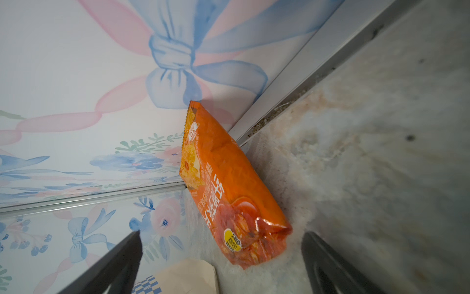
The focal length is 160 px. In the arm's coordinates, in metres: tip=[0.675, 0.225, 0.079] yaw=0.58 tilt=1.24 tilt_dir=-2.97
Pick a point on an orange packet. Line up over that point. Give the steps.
Orange packet: pixel (250, 228)
Going straight down, the gripper lands at: (261, 232)
Gap right in the picture ~ -0.010 m
Gap up in the picture ~ -0.002 m
Picture right, in the arm's axes = (cos(yaw), sin(yaw)) = (cos(0.58), sin(0.58)) = (0.836, 0.548)
Picture up, in the arm's axes = (-sin(yaw), cos(yaw)) = (-0.548, 0.836)
Move = gap right * picture right + gap up * picture up = -0.010 * (0.836, 0.548) + (-0.002) * (-0.548, 0.836) = (-0.007, -0.007) m
Goal = tip + move = (0.675, 0.225) + (-0.007, -0.007) = (0.668, 0.218) m
Distance to move = sqrt((-0.007)**2 + (-0.007)**2) = 0.010 m
Lined up already (within 0.02 m)? 0.010 < 0.02, so yes
